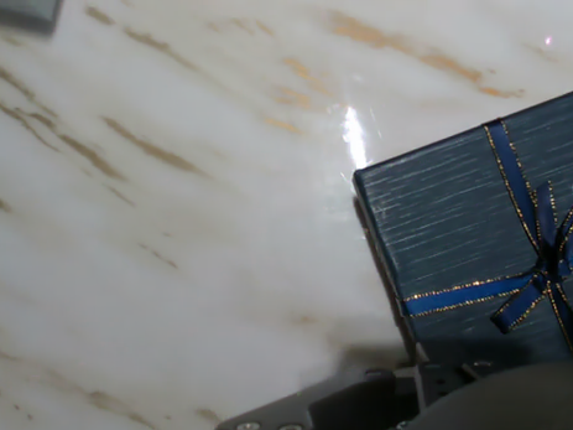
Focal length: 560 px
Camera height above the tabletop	35.6 centimeters
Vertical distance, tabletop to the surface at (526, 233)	9.4 centimeters
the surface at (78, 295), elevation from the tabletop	0.0 centimeters
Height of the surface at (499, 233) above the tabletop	9.2 centimeters
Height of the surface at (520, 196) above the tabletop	9.5 centimeters
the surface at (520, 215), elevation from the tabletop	9.4 centimeters
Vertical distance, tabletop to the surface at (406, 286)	8.1 centimeters
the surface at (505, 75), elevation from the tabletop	0.0 centimeters
